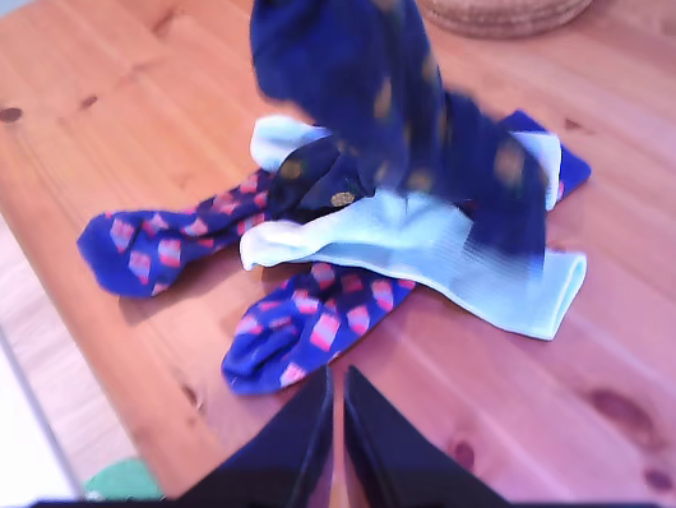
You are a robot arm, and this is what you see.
point (x=598, y=272) distance to camera - 39 cm
range to point (x=660, y=447) - 32 cm
additional distance point (x=521, y=262) beyond point (x=325, y=438) - 28 cm
point (x=36, y=101) depth - 60 cm
